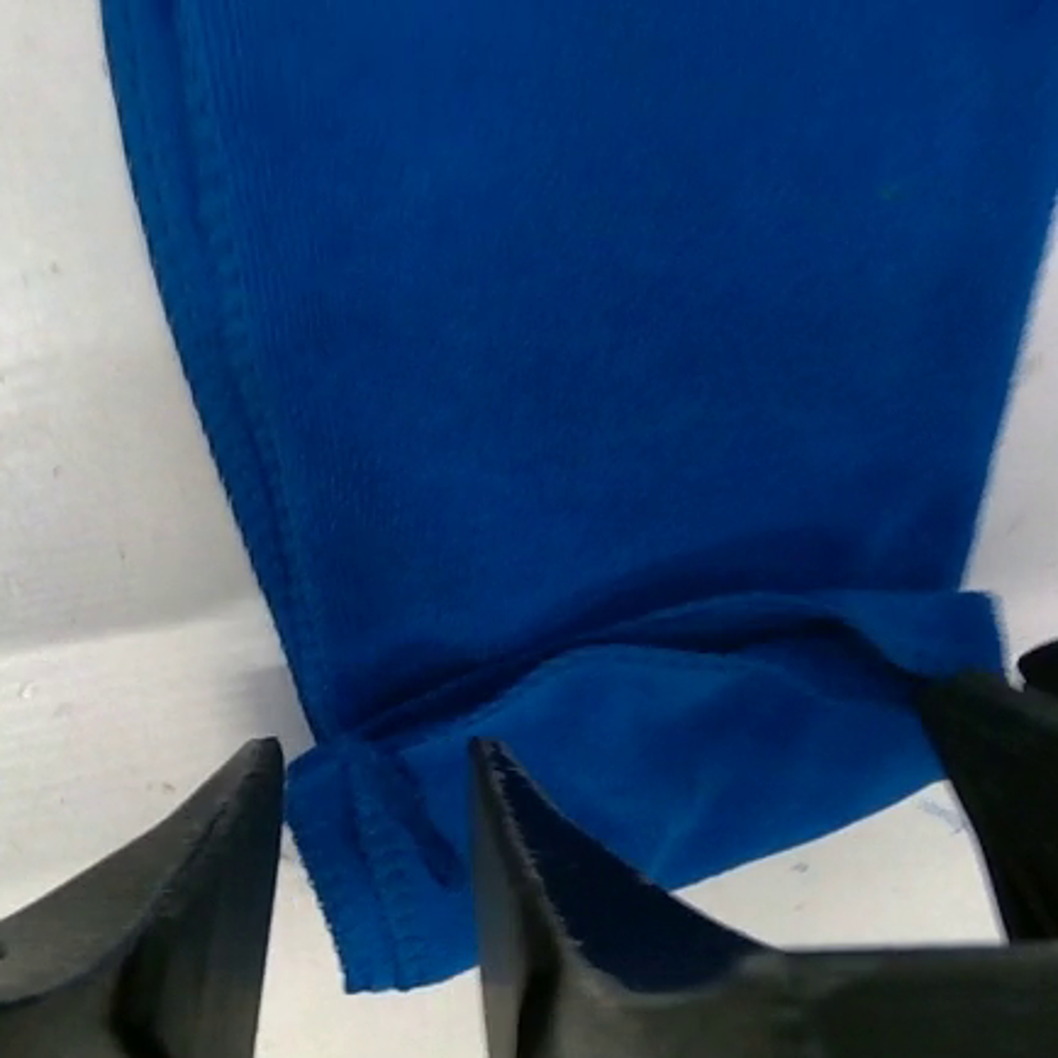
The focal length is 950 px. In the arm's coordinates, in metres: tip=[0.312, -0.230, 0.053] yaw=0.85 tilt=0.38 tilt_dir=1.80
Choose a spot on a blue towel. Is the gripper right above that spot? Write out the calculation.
Blue towel: at (596, 318)
Going straight down, the gripper lands at: (344, 637)
Offset right in the picture ≈ 0.045 m
Offset up in the picture ≈ 0.055 m
Picture right, in the arm's axes = (cos(yaw), sin(yaw)) = (cos(0.85), sin(0.85)) = (0.660, 0.751)
Picture up, in the arm's axes = (-sin(yaw), cos(yaw)) = (-0.751, 0.660)
Move = offset right × picture right + offset up × picture up = 0.045 × (0.660, 0.751) + 0.055 × (-0.751, 0.660) = (-0.012, 0.070) m
Target = tip + move = (0.312, -0.230) + (-0.012, 0.070) = (0.300, -0.160) m
Length of the move = √((-0.012)² + 0.070²) = 0.071 m
Lined up (within 0.02 m)? 0.071 ≥ 0.02, so no
